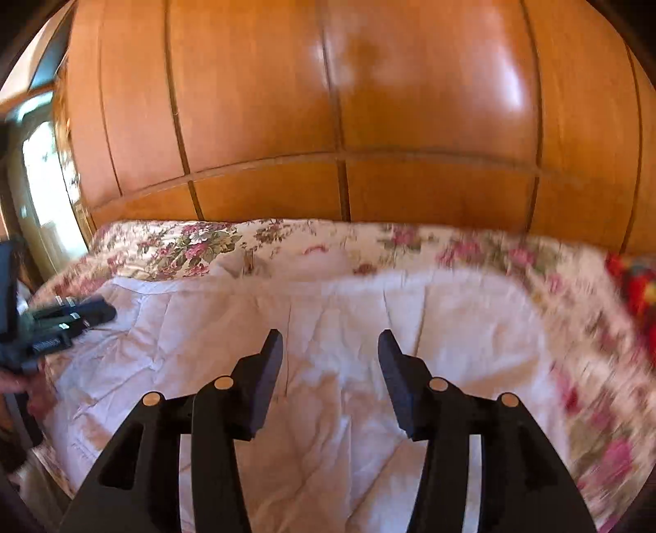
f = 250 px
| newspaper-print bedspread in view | No |
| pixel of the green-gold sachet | Green-gold sachet not visible |
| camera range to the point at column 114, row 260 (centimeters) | 51.1 |
